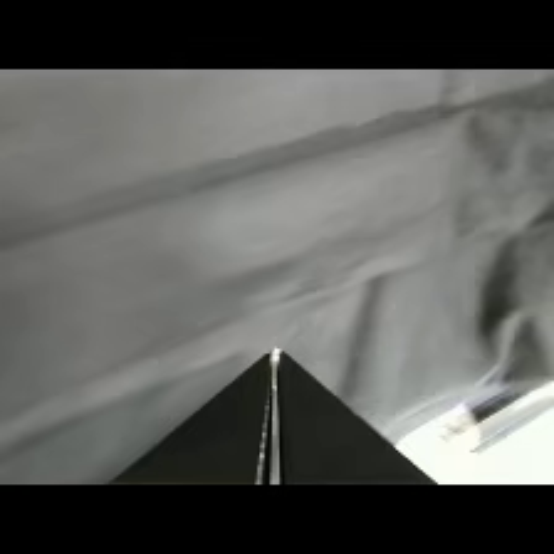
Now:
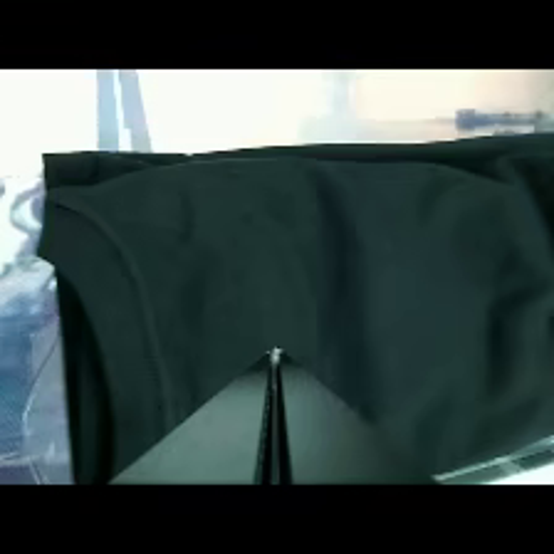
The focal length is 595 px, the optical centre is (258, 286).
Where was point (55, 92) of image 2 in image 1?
out of view
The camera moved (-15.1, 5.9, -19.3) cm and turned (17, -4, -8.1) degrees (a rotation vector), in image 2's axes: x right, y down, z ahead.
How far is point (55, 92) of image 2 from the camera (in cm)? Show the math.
In image 1: out of view, so can't triangulate
Depth by eye ≈ 24.2 cm
